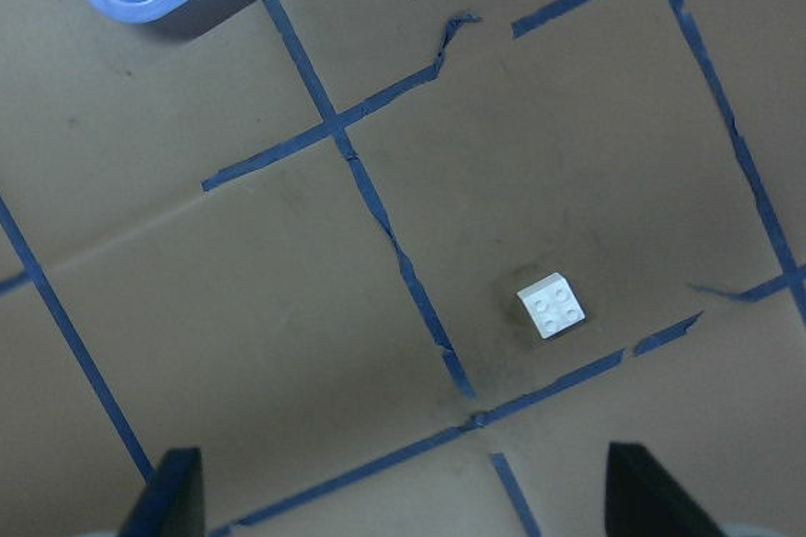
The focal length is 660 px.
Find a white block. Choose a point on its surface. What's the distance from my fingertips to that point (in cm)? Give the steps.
Where the fingertips would meet: at (400, 460), depth: about 16.0 cm
White block: at (550, 300), depth: about 44.6 cm
Forward = object depth - fingertip depth = 44.6 - 16.0 = 28.6 cm
Right of the fingertips: about 12.2 cm
Down from the fingertips: about -0.4 cm
Distance = sqrt(forward^2 + right^2 + down^2) = sqrt(28.6^2 + 12.2^2 + (-0.4)^2) = 31.1 cm
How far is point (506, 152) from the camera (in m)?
0.453
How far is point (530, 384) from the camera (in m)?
0.475
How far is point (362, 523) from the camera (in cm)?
49.5
